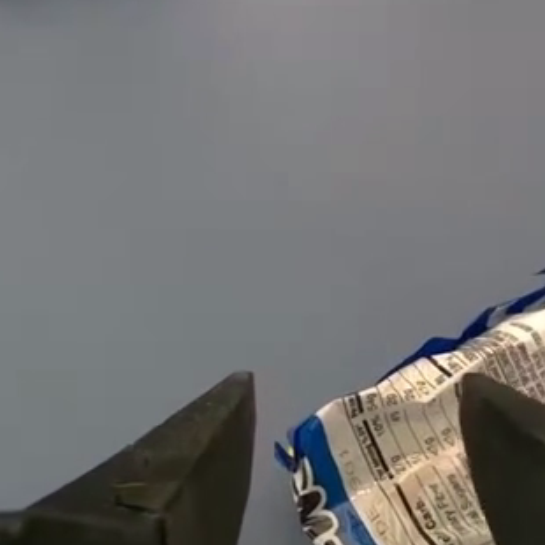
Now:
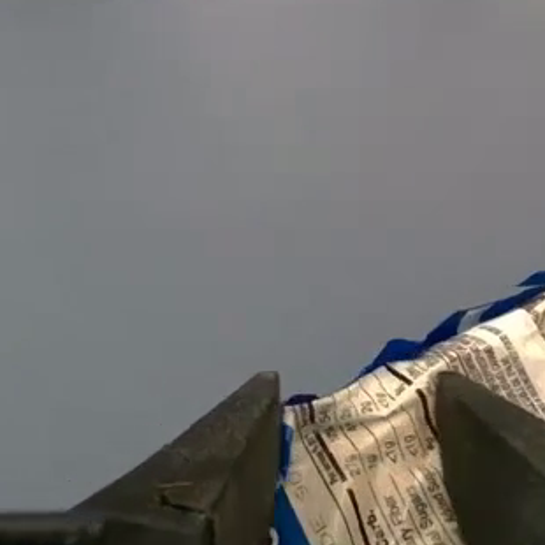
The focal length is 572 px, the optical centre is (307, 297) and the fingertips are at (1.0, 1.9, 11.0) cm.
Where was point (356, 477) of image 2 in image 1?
[400, 465]
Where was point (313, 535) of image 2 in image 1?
[369, 522]
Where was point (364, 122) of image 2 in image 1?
[402, 125]
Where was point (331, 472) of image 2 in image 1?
[376, 461]
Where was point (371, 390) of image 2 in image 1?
[412, 379]
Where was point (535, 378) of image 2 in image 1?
out of view
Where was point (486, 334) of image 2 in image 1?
[517, 331]
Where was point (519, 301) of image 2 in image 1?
[542, 296]
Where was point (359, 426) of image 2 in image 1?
[402, 414]
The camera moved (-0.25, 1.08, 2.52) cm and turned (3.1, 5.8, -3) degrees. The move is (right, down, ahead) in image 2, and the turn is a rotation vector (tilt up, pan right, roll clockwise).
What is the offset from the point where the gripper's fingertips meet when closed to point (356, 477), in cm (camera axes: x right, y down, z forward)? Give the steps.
Match in image 1: (400, 465)
Lens distortion: small
Without the rotation = (400, 465) rotated by (-3.1, -5.8, 3) degrees = (333, 500)
Shift in x = 333 - 356 = -23 px
Pixels from centre = 333 - 307 = 26 px
Depth = (focal length × move right - pixels from centre × move ahead) / shift = (572 × (-0.25) - 26 × 2.52) / (-23) = (-143 - 65.52) / (-23) = -208.52 / (-23) = 9.1 cm
Right of the camera = (x - centre x) × depth / focal length = (356 - 307) × 9.1 / 572 = 0.8 cm
Down from the camera = (y - centre y) × depth / focal length = (477 - 297) × 9.1 / 572 = 2.9 cm
From the fingertips = (right, down, depth) - fingertips = (0.8, 2.9, 9.1) - (1.0, 1.9, 11.0) = (-0.2, 1.0, -1.9) cm
Would closing now pinch that exact spot? yes
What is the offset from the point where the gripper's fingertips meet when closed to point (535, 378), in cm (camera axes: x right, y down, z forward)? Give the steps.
Match in image 1: out of view, so can't triangulate
Depth by eye ≈ 11.6 cm
Right of the camera = (x - centre x) × depth / focal length = (535 - 307) × 11.6 / 572 = 4.6 cm
Down from the camera = (y - centre y) × depth / focal length = (378 - 297) × 11.6 / 572 = 1.6 cm
From the fingertips = (right, down, depth) - fingertips = (4.6, 1.6, 11.6) - (1.0, 1.9, 11.0) = (3.6, -0.3, 0.6) cm
Would closing now pinch that exact spot? maybe
